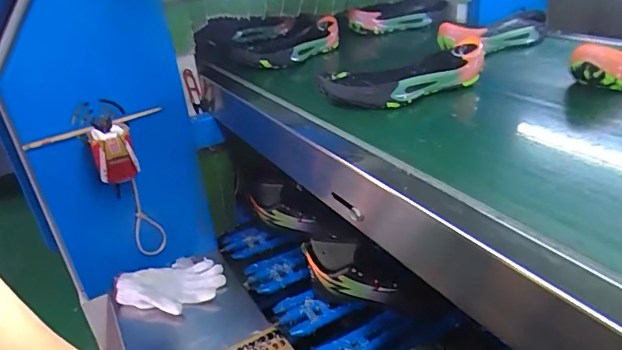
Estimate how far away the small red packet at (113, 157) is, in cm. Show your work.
Opposite edges: (112, 124), (129, 181)
Real size ≈ 10.4 cm
Size in pixels = sqrt((129 - 112)^2 + (181 - 124)^2) = 59 px
Focal length ≈ 450 px
Distance from the camera = focal length * real size / size in pixels = 450 * 10.4 / 59 = 79.3 cm
